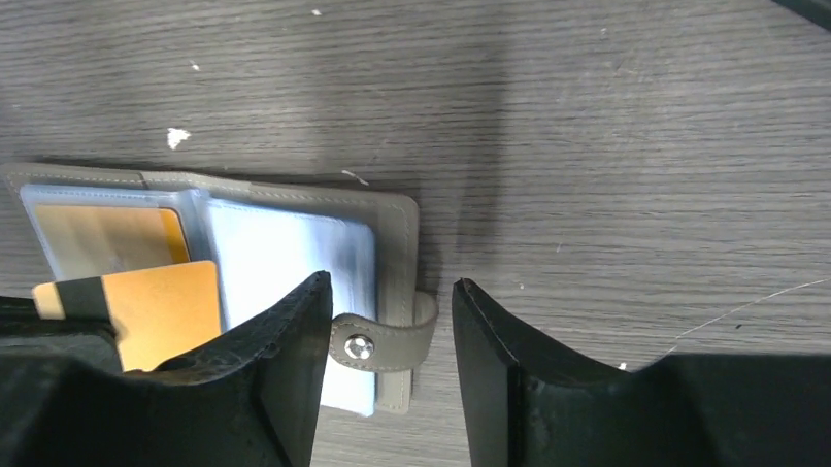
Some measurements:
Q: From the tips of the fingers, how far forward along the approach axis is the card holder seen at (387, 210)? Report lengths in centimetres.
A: 2.4
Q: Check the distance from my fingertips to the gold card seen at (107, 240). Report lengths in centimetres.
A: 11.5
